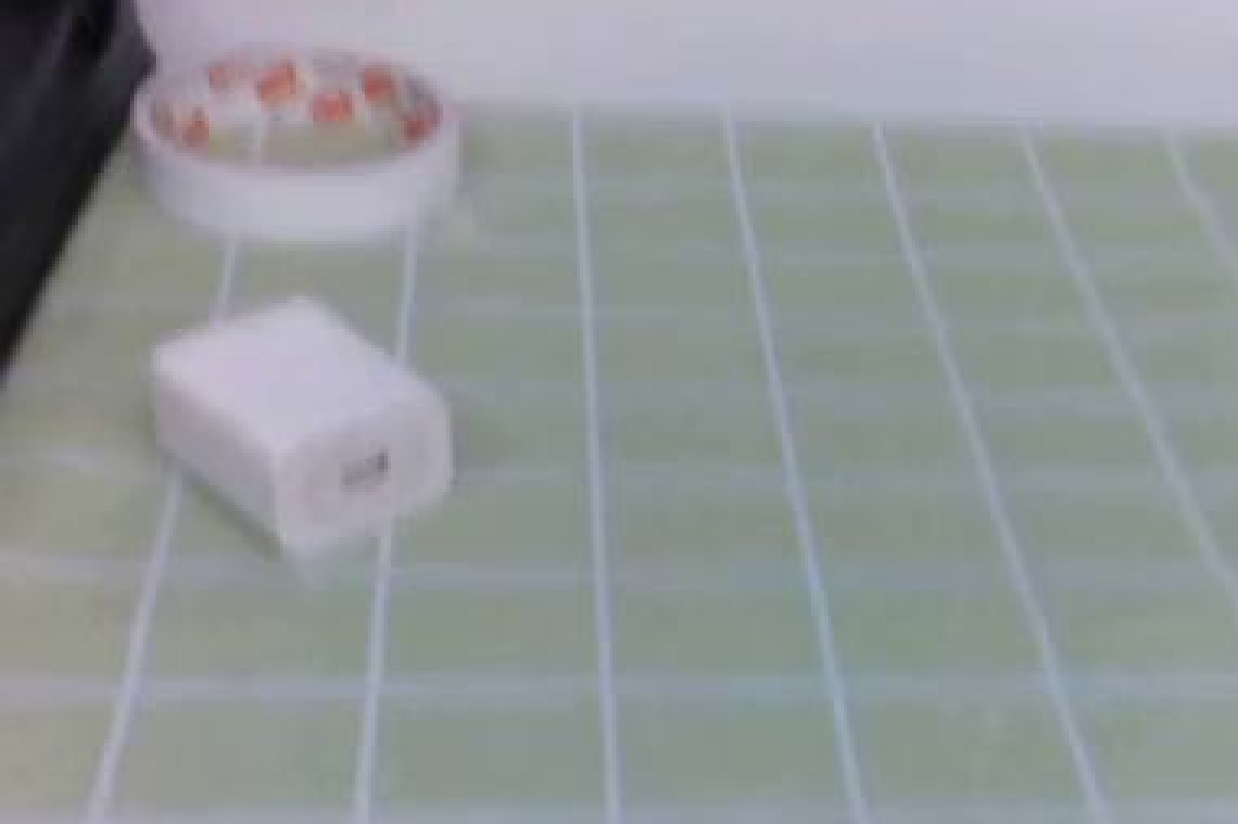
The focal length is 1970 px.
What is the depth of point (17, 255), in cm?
50.3
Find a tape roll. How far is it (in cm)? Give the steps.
Position in the image: (272, 144)
Edge pixels: (141, 146), (457, 146)
Span in pixels = 457 - 141 = 316 px
Real span ≈ 8.8 cm
Depth = focal length * real span / span in pixels = 1970 * 8.8 / 316 = 54.9 cm
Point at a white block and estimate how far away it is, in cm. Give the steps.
Position in the image: (285, 412)
Edge pixels: (197, 333), (406, 510)
Span in pixels = sqrt((406 - 197)^2 + (510 - 333)^2) = 274 px
Real span ≈ 6.3 cm
Depth = focal length * real span / span in pixels = 1970 * 6.3 / 274 = 45.3 cm
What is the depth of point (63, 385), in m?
0.489
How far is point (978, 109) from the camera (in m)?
0.680
